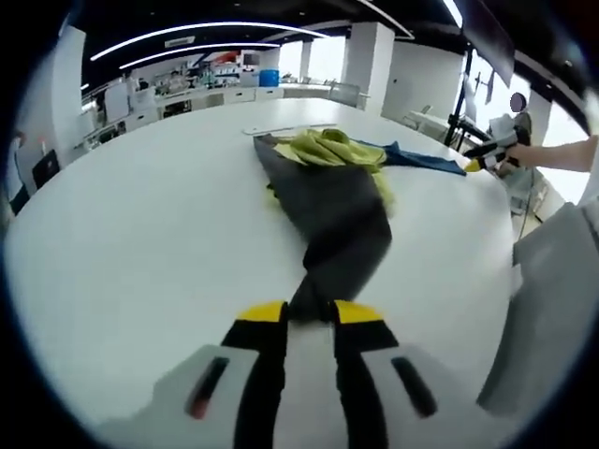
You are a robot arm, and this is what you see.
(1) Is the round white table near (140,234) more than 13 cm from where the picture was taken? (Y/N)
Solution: Y
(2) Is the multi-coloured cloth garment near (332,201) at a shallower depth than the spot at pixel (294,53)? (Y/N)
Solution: Y
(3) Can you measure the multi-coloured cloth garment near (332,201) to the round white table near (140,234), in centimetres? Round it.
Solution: Somewhere around 23 cm.
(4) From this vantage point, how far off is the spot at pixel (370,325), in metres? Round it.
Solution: The camera is 0.09 m from the spot at pixel (370,325).
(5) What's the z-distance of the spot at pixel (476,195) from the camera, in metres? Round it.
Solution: 0.33 m or so.
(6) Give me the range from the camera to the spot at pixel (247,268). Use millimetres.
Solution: The spot at pixel (247,268) sits about 162 mm away.
